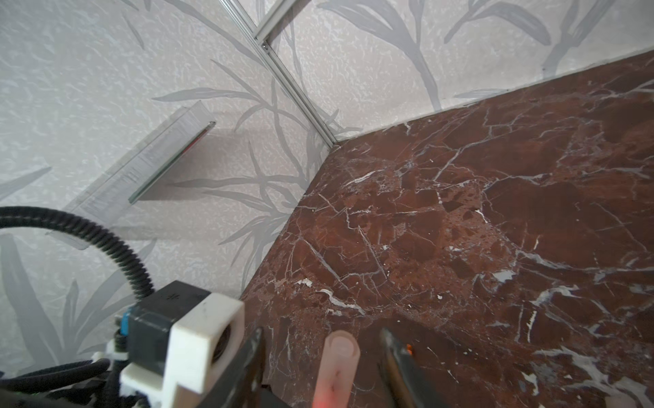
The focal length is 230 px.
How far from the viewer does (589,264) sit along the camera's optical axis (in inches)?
9.44

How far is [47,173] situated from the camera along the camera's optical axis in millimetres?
453

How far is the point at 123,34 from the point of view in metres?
0.521

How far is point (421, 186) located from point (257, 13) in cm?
63.1

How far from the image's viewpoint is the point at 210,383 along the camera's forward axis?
0.108m

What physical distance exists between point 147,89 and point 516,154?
2.522ft

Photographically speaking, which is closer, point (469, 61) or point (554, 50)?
point (554, 50)

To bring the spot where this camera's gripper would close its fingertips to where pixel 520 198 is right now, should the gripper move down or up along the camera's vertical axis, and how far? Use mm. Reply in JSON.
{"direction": "up", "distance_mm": 61}

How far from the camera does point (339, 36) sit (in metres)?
0.584

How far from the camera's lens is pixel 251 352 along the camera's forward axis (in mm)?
77

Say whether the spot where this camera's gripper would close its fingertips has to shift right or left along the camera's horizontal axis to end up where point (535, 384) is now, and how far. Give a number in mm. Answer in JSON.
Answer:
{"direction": "right", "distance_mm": 204}

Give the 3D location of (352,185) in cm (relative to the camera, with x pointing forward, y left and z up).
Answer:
(60.8, -9.0, 5.0)

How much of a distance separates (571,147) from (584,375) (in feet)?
0.898

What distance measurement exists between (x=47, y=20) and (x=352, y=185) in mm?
702

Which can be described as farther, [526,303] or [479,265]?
[479,265]

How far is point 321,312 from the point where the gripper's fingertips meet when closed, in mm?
352

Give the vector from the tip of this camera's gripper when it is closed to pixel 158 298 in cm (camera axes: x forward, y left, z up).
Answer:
(2.1, 7.9, 0.7)

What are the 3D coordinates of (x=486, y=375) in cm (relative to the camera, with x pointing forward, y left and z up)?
(23.8, -17.5, -16.5)

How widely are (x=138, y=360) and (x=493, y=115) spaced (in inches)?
23.08

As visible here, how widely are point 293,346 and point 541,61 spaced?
672 millimetres

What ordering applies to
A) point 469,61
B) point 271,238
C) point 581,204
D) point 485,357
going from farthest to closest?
1. point 271,238
2. point 469,61
3. point 581,204
4. point 485,357

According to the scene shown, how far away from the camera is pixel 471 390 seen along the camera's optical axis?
0.238 m

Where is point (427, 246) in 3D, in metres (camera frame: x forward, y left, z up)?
(0.366, -0.174, -0.061)

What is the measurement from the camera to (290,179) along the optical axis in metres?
0.796

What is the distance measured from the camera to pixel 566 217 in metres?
0.276

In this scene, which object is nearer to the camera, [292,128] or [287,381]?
[287,381]

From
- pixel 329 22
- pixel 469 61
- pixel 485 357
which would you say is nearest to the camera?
pixel 485 357
